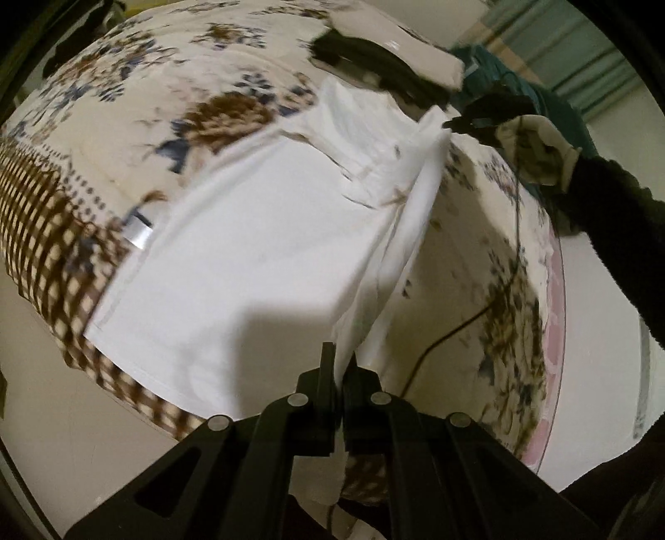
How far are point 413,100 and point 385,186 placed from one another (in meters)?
0.29

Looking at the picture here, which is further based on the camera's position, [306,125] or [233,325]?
[306,125]

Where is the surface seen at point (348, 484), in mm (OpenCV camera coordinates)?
(17, 224, 216)

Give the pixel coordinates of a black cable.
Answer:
(443, 338)

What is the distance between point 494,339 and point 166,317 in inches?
19.94

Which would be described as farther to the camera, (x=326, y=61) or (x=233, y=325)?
(x=326, y=61)

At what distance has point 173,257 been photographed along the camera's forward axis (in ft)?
0.75

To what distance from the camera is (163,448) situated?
17.8 centimetres

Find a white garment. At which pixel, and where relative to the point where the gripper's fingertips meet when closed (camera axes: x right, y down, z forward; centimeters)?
(249,258), offset (-8.8, -5.9, 13.1)

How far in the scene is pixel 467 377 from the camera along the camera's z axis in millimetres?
351

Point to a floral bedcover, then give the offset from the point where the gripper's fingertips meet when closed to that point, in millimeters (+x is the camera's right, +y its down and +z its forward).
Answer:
[158,104], offset (-272, -310, 124)

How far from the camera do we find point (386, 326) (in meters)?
0.32

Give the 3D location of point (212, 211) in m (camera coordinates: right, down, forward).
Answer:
(-0.136, -0.078, 0.258)

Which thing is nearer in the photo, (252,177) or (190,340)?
(190,340)

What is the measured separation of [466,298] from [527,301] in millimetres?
267

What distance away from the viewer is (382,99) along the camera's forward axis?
40.1cm

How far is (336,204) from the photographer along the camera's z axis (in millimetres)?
317

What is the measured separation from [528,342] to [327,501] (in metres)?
0.54

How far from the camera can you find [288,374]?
240 mm

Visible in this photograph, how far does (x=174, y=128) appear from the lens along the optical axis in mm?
264
